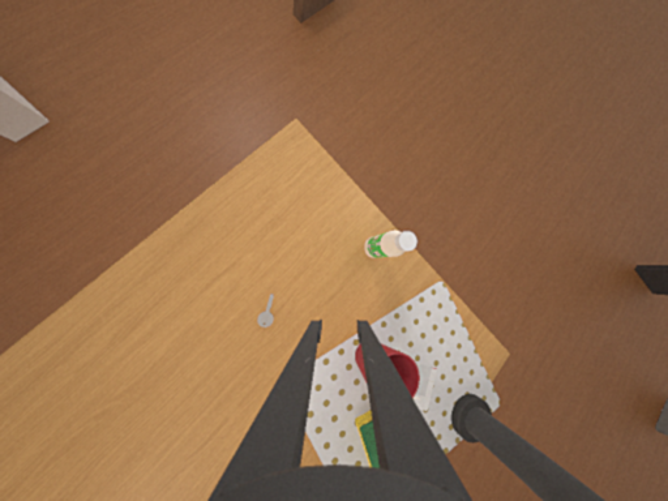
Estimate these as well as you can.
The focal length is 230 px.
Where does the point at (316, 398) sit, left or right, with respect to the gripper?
left
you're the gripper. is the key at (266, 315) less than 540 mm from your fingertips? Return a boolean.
true
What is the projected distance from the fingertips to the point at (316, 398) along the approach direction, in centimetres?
24.1 cm
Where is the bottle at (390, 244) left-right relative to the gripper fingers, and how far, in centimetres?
8.3 cm right
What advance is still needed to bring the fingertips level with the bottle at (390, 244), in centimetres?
24.2 cm
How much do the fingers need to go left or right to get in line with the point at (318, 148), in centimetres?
4.0 cm left
